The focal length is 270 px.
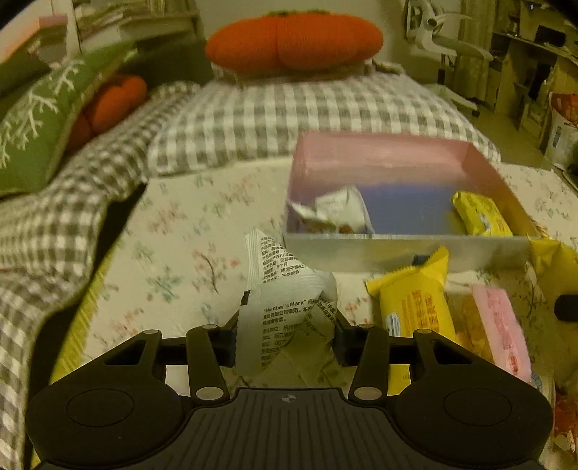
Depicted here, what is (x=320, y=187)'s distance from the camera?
320mm

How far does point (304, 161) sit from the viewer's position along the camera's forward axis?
350mm

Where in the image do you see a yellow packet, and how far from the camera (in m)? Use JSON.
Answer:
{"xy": [481, 215], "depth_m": 0.223}

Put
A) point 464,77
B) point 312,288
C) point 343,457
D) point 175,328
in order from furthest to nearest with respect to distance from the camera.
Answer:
point 464,77 → point 175,328 → point 312,288 → point 343,457

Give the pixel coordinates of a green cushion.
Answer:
[40,116]

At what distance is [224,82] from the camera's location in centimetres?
49.9

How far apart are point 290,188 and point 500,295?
8.11 inches

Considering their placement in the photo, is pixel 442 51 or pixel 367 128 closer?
pixel 367 128

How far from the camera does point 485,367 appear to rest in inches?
2.38

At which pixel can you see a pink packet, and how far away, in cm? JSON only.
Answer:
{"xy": [500, 325], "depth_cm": 13.7}

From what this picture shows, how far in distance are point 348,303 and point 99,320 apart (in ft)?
0.775

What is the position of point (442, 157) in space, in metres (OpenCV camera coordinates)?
(0.222, -0.134, 0.330)

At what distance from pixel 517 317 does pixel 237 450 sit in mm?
256

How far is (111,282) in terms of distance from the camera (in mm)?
243

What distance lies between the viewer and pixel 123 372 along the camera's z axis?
6.1 cm

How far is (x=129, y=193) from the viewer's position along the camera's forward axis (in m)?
0.350

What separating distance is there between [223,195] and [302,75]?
0.292m

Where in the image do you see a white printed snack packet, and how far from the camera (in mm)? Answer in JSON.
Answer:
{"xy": [289, 300], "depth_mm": 120}

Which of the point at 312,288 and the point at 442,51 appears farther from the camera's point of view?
the point at 442,51

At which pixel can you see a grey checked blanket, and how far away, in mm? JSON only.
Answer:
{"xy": [271, 112], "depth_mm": 349}

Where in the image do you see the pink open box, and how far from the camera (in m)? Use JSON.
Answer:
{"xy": [397, 250], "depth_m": 0.204}

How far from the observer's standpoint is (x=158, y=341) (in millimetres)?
83

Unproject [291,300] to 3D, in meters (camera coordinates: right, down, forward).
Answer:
(0.001, 0.023, 0.120)
